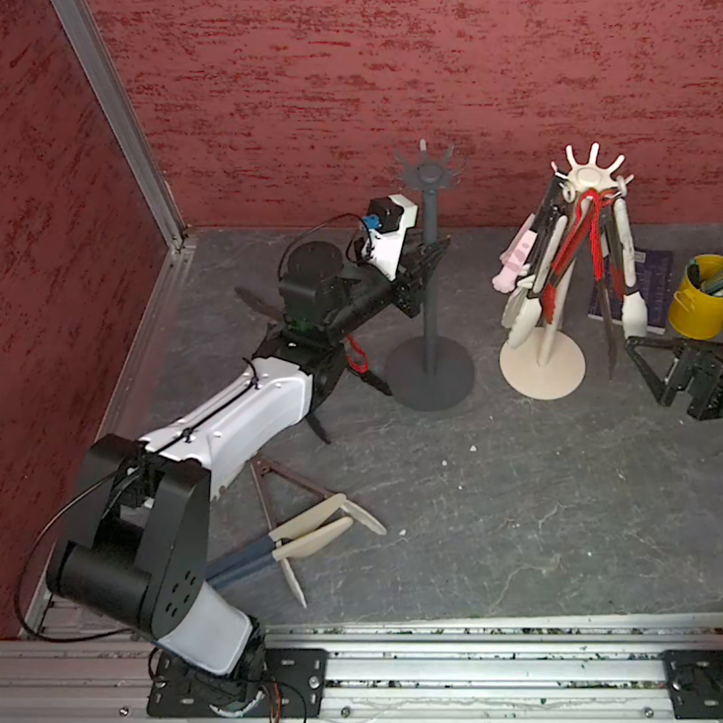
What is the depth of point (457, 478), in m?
0.92
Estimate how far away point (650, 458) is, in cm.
94.4
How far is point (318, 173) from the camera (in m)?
1.16
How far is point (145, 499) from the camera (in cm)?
49.5
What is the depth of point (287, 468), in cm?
92.6
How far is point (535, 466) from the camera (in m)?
0.94
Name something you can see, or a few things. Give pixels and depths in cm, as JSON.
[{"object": "pink handled tweezers tongs", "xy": [515, 256], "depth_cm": 79.6}, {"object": "red looped long steel tongs", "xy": [595, 198], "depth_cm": 70.9}, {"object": "small red silicone tongs", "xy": [591, 198], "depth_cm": 70.3}, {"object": "purple book", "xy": [657, 267], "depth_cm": 116.7}]
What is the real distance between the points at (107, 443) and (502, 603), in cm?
54.8
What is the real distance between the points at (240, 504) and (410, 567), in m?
0.26
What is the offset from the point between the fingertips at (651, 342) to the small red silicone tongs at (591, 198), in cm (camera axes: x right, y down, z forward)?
-6.2, -15.7, 1.1
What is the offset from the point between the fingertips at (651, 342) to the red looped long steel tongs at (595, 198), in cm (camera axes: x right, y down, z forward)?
-5.7, -15.8, 1.8
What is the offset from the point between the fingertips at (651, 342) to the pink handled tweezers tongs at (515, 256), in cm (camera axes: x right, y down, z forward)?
-13.8, -9.9, 10.5
